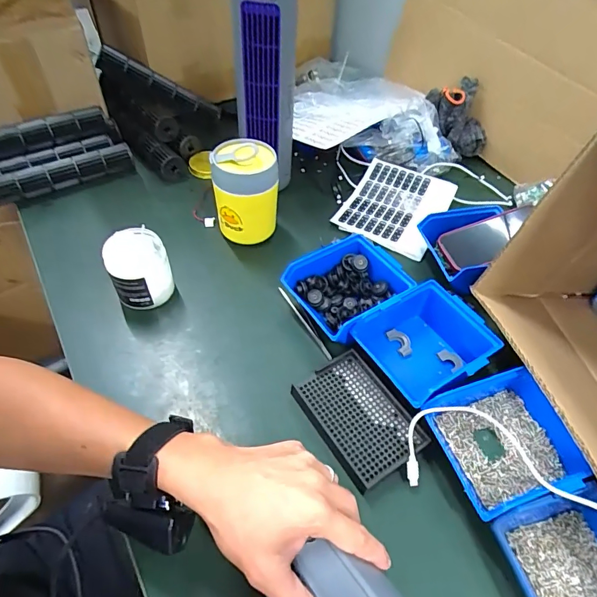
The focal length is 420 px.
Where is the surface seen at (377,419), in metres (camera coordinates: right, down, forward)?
(0.088, 0.135, 0.466)

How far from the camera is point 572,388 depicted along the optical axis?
44.9 centimetres

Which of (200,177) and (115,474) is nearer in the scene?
(115,474)

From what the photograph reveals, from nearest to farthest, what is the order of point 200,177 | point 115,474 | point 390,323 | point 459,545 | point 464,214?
point 115,474, point 459,545, point 390,323, point 464,214, point 200,177

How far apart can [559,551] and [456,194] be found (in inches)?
21.36

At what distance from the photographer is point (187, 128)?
0.861 meters

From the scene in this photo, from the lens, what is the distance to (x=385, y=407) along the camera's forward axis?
0.474 meters

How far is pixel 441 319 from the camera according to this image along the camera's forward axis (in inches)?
22.96

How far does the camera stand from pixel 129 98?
0.814m

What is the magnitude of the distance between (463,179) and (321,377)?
1.660ft

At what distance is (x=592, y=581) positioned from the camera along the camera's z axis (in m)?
0.377

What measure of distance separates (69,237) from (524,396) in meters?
0.678

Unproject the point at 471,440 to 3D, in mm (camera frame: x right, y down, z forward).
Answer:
(186, 152, 449)

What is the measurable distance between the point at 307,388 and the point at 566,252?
0.351 m

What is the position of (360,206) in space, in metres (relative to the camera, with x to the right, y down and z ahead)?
(0.107, -0.159, 0.725)

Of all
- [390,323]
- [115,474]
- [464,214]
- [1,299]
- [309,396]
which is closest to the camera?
[115,474]

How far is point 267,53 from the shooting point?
57.7 centimetres

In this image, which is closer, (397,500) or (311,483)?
(311,483)

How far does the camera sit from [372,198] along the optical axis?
74.0cm

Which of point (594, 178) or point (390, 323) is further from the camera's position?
point (390, 323)

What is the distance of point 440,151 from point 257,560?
28.51 inches

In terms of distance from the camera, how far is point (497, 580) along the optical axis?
385 mm

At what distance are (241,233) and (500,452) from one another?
1.447 ft
